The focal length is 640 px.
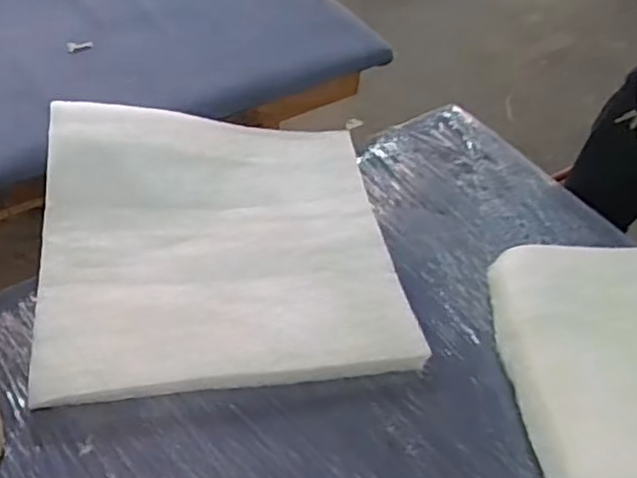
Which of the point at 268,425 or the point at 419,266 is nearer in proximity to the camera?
the point at 268,425

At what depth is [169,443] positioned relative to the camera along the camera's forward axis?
0.847m

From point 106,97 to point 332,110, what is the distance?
135.8cm

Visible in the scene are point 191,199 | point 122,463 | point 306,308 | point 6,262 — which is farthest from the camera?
point 6,262

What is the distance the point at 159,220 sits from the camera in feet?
3.410

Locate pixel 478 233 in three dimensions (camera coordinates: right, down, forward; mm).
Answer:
(285, -9, 1165)

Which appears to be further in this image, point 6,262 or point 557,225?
point 6,262

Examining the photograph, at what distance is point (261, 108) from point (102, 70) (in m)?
0.312

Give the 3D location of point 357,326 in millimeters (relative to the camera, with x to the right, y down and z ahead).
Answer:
(57, 129, 952)

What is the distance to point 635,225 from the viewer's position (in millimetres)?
1398

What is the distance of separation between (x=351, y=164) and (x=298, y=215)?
190 millimetres

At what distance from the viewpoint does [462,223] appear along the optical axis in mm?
1184

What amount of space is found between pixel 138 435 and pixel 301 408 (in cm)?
22.7

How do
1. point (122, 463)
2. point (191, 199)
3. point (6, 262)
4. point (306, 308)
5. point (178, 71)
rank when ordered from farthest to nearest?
point (6, 262) → point (178, 71) → point (191, 199) → point (306, 308) → point (122, 463)

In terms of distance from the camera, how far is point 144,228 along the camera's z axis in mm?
1026

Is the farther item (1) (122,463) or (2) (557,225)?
(2) (557,225)

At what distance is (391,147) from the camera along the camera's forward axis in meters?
1.321

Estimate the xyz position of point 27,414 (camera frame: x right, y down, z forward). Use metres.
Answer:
(-0.398, 0.241, 0.856)

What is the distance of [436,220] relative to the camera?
118.7cm

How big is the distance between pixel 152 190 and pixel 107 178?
75mm

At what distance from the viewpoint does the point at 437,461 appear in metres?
0.872

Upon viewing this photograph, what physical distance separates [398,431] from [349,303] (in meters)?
0.201

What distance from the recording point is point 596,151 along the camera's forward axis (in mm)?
1345
